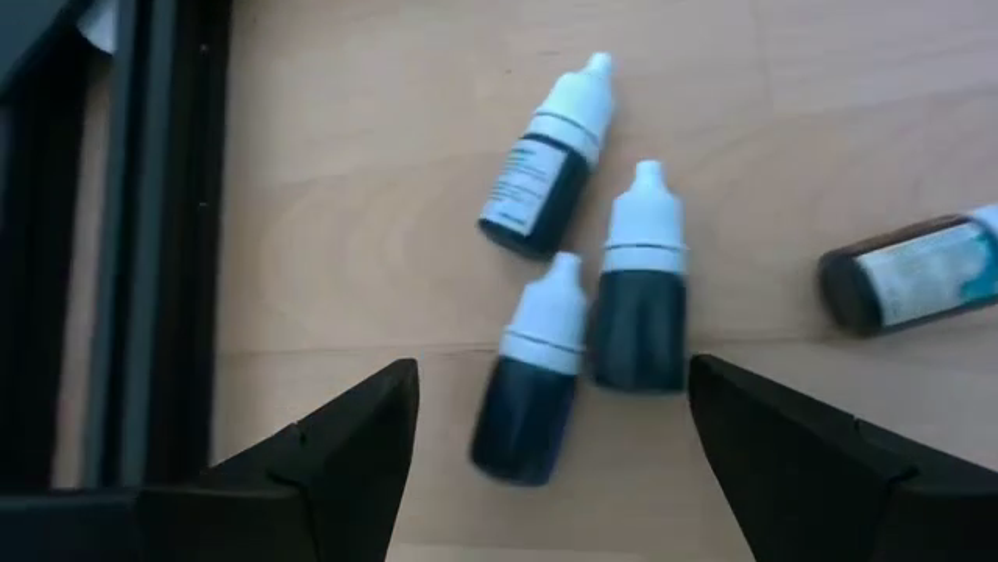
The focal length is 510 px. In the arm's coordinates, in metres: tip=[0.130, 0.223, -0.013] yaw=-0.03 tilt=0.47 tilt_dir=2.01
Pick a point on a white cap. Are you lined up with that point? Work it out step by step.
White cap: at (546, 330)
Where the gripper would land: (549, 374)
Error right in the image ≈ 0.001 m
Error up in the image ≈ 0.009 m
Image right, in the arm's axes = (cos(yaw), sin(yaw)) = (cos(-0.03), sin(-0.03)) = (1.000, -0.030)
Image up, in the arm's axes = (-sin(yaw), cos(yaw)) = (0.030, 1.000)
Move = error right × image right + error up × image up = 0.001 × (1.000, -0.030) + 0.009 × (0.030, 1.000) = (0.001, 0.009) m
Target = tip + move = (0.130, 0.223) + (0.001, 0.009) = (0.131, 0.232) m
Distance to move = √(0.001² + 0.009²) = 0.009 m
Lined up (within 0.02 m)? 0.009 < 0.02, so yes
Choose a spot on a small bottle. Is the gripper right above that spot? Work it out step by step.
Small bottle: at (538, 364)
Where the gripper would land: (549, 374)
Error right in the image ≈ -0.001 m
Error up in the image ≈ 0.002 m
Image right, in the arm's axes = (cos(yaw), sin(yaw)) = (cos(-0.03), sin(-0.03)) = (1.000, -0.030)
Image up, in the arm's axes = (-sin(yaw), cos(yaw)) = (0.030, 1.000)
Move = error right × image right + error up × image up = -0.001 × (1.000, -0.030) + 0.002 × (0.030, 1.000) = (-0.001, 0.002) m
Target = tip + move = (0.130, 0.223) + (-0.001, 0.002) = (0.129, 0.225) m
Distance to move = √((-0.001)² + 0.002²) = 0.002 m
Lined up (within 0.02 m)? 0.002 < 0.02, so yes
